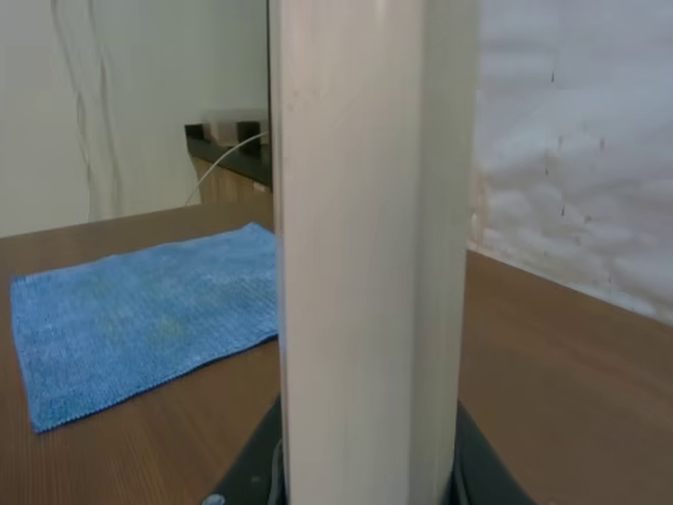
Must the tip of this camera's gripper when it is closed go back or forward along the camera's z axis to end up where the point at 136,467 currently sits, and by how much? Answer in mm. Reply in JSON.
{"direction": "forward", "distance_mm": 182}

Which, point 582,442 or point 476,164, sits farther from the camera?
point 476,164

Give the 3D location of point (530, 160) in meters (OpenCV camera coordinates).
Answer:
(0.216, -0.102, 0.497)

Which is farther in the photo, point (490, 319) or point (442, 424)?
point (490, 319)

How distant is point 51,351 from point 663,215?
1.799ft

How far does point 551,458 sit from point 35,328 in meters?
0.445

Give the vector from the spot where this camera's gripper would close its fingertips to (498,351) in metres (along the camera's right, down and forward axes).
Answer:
(0.130, 0.052, 0.278)

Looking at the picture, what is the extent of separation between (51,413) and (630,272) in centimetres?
50.1

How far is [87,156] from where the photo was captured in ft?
4.759

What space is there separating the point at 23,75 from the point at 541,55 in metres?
1.396

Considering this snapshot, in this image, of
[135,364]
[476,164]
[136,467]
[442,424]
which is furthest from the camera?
[476,164]

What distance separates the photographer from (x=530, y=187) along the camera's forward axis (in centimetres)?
50.2

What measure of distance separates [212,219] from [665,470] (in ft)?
2.111

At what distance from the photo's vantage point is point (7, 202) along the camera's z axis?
1364 millimetres

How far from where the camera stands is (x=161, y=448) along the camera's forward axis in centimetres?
29.6

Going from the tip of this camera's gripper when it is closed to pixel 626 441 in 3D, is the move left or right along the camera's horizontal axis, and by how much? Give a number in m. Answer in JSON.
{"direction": "right", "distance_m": 0.180}

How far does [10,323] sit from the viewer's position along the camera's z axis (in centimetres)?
45.2

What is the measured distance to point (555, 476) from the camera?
0.856 ft

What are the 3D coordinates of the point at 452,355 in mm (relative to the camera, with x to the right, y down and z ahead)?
(16, 14, 61)

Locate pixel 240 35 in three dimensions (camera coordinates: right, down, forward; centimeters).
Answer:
(-32.6, -74.3, 159.1)

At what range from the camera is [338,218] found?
0.053 metres

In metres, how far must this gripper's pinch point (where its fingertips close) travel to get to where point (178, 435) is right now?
0.250

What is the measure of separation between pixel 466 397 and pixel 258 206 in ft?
1.811

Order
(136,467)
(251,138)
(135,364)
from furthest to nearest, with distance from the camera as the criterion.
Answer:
(251,138) → (135,364) → (136,467)

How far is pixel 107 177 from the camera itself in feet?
4.903

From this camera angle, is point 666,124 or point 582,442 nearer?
point 582,442

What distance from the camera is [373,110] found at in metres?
0.050
